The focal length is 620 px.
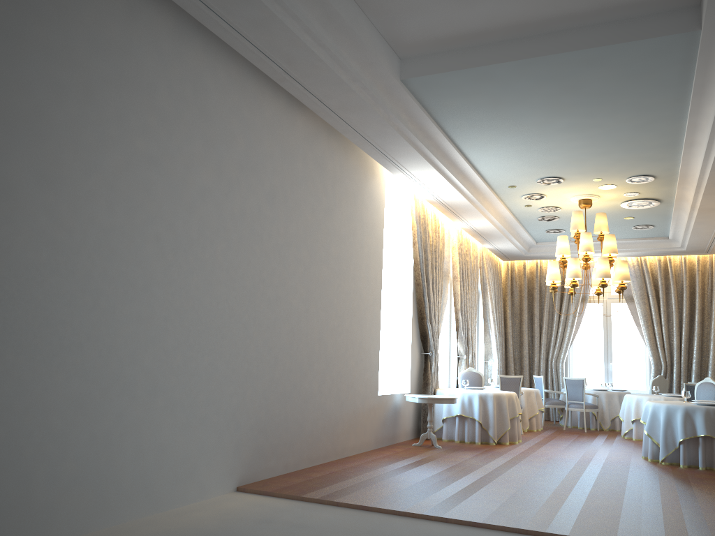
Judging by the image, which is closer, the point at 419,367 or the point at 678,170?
the point at 678,170

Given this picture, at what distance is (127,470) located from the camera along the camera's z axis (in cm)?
472

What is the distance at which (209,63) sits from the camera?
18.9 feet

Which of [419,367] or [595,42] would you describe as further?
[419,367]

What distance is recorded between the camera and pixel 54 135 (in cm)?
421

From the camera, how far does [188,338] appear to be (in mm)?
5391

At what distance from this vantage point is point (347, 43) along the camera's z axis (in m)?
5.95

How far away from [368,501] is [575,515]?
1.80 metres

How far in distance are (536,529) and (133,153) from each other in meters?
4.31

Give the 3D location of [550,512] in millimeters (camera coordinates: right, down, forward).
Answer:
(1689, 2141, 5418)

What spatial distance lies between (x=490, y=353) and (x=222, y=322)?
34.3ft

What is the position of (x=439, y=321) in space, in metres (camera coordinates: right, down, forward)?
(1.49, 0.97, 11.26)

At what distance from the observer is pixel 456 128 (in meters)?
8.13

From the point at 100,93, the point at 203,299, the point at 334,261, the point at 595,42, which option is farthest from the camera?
the point at 334,261

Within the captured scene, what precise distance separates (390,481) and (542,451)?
12.9 ft

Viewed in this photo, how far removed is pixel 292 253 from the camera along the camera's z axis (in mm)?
7030

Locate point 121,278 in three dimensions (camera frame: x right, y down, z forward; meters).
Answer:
(-1.80, 0.08, 4.71)

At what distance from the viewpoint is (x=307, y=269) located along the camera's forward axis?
7.32 meters

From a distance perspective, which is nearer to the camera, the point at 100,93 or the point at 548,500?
the point at 100,93

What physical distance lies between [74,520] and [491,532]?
10.1 ft

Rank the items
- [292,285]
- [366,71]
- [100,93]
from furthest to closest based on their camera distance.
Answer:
[292,285], [366,71], [100,93]

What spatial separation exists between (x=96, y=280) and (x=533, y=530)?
12.5ft

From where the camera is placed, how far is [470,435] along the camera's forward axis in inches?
401
